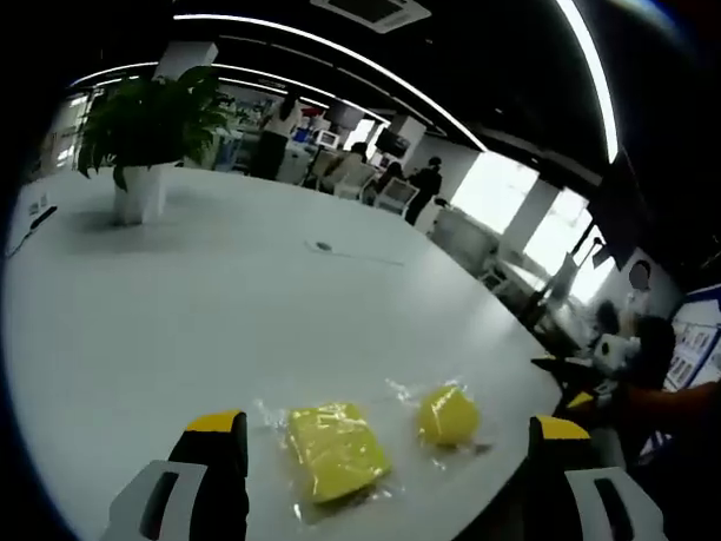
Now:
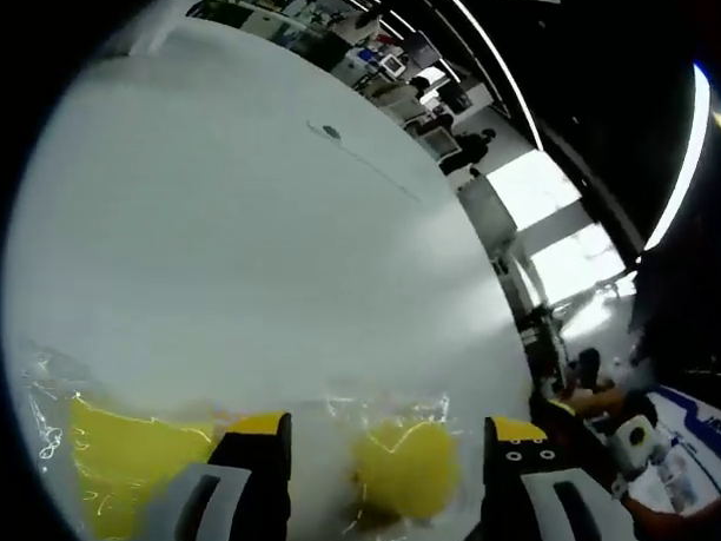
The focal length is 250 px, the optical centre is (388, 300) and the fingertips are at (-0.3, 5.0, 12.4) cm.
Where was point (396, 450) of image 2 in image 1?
[438, 407]
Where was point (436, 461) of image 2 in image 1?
[466, 408]
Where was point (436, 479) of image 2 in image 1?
[469, 418]
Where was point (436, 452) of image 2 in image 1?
[465, 403]
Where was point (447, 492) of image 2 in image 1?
[478, 424]
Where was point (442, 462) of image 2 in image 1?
[471, 408]
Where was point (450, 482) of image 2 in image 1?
[481, 419]
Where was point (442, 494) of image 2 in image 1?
[475, 426]
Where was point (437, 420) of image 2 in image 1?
[462, 387]
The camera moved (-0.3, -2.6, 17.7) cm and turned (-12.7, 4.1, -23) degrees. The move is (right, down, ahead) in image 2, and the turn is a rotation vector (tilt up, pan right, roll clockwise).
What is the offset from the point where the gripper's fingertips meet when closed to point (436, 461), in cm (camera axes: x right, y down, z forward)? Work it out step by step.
In image 1: (466, 408)
Lens distortion: too large to triangulate
Estimated depth ~ 14.4 cm
Right of the camera ~ 3.3 cm
Down from the camera ~ 11.1 cm
Offset = (right, down, depth) - fingertips = (3.3, 11.1, 14.4) - (-0.3, 5.0, 12.4) = (3.6, 6.1, 2.0) cm
Between the fingers? no
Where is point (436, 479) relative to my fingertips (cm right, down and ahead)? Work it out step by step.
In image 1: (469, 418)
Lens distortion: too large to triangulate
Estimated depth ~ 13.6 cm
Right of the camera ~ 3.2 cm
Down from the camera ~ 12.1 cm
Offset = (right, down, depth) - fingertips = (3.2, 12.1, 13.6) - (-0.3, 5.0, 12.4) = (3.5, 7.1, 1.2) cm
Between the fingers? no
